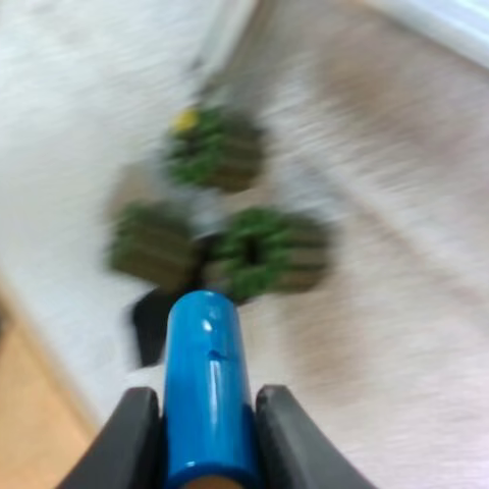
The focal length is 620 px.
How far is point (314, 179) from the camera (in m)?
0.305
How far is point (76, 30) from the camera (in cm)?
46.2
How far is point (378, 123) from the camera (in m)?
0.282
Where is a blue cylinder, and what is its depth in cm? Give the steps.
Pixel: (207, 404)
Edges: (165, 390), (247, 389)
Size in the image = sqrt((247 - 165)^2 + (390 - 389)^2) = 82 px
Physical size ≈ 1.4 cm
Depth = focal length * physical size / size in the image = 620 * 1.4 / 82 = 10.6 cm
